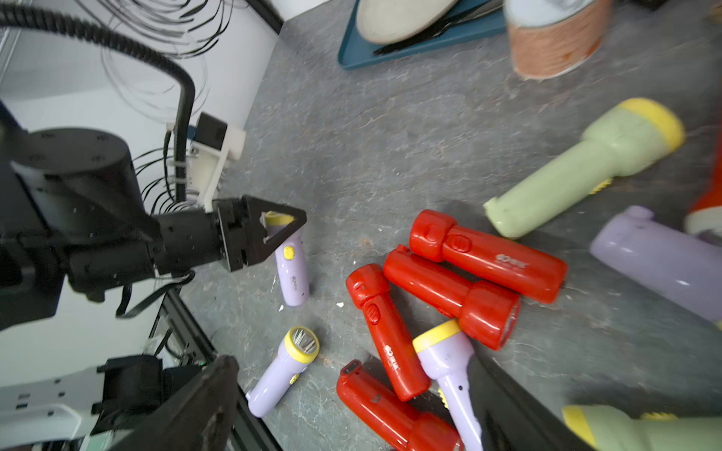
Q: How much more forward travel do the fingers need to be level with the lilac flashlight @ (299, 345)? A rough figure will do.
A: approx. 15cm
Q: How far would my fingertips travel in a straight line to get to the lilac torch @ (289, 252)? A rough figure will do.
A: approx. 24cm
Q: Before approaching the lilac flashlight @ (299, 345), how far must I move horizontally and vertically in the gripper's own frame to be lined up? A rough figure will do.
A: left 7cm, then down 17cm
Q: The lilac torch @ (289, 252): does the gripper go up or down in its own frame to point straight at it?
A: down
